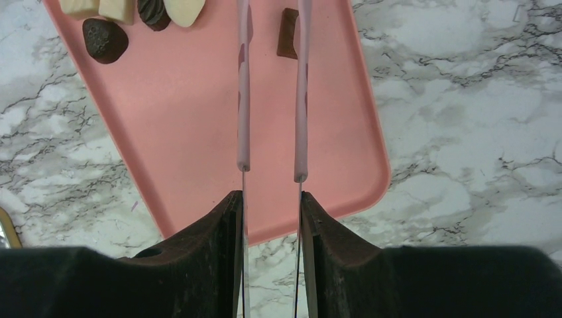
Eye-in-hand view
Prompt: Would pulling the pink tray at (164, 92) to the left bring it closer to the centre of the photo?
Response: no

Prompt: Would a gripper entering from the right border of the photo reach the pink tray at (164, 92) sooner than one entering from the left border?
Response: no

